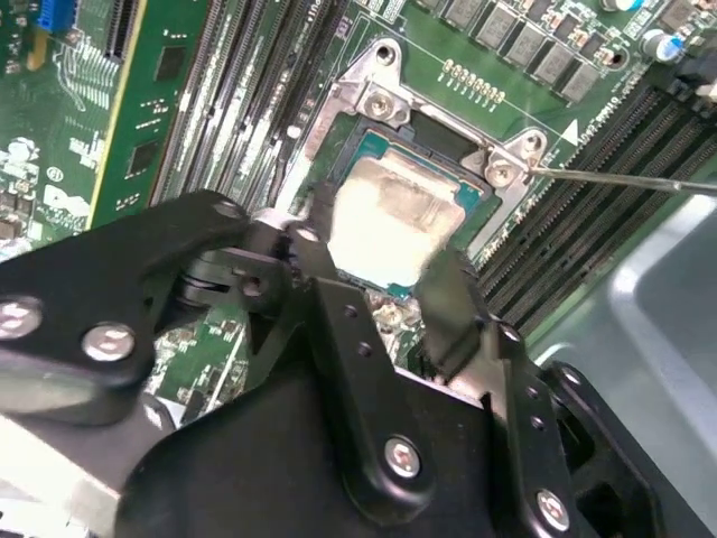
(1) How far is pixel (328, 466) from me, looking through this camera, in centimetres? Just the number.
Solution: 6.3
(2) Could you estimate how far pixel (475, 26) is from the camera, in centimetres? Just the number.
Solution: 12.5
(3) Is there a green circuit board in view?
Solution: Yes, a green circuit board is in view.
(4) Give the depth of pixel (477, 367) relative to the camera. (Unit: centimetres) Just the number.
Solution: 10.9
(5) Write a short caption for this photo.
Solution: Black robotic gripper over a computer motherboard
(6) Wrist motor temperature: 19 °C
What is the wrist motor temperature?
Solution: The wrist motor temperature is 19 °C.
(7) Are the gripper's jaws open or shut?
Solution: Open
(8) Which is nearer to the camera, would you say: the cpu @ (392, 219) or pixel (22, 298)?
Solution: pixel (22, 298)
